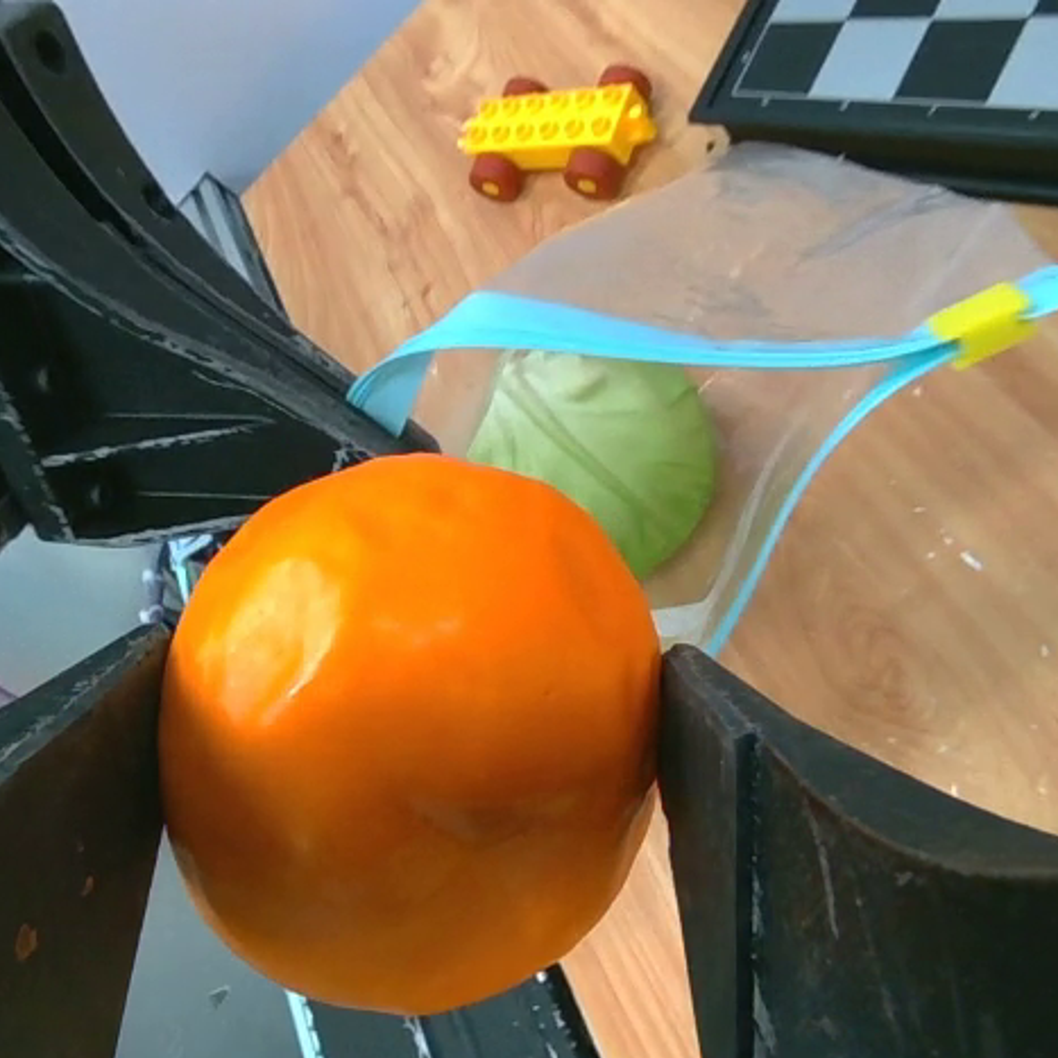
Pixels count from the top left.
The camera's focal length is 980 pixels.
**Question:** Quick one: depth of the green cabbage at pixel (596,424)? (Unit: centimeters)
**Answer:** 35

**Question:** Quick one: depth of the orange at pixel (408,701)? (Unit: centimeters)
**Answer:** 11

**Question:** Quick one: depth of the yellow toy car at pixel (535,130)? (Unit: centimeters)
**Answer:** 49

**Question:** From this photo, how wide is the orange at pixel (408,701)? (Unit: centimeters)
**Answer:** 6

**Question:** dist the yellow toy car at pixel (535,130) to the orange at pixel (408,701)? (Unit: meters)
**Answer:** 0.45

